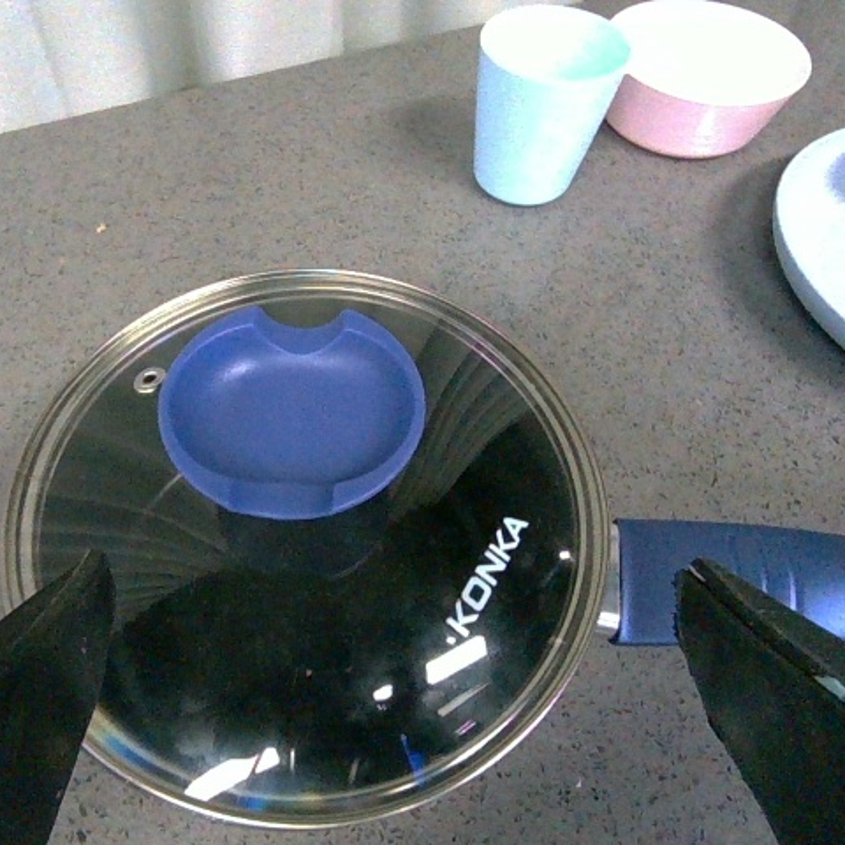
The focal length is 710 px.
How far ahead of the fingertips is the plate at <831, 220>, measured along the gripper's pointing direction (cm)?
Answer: 30.8 centimeters or so.
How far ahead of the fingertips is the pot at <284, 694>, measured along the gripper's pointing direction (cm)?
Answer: 3.8 centimeters or so.
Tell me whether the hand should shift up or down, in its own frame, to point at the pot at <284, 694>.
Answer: The gripper should go down.
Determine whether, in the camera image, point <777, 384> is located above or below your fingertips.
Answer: In the camera image, point <777, 384> is above the fingertips.
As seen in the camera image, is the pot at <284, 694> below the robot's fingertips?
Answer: Yes.
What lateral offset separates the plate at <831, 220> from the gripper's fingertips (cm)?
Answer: Something like 26.8 centimeters to the right.
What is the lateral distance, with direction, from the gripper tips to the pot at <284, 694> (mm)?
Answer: About 19 millimeters to the left.
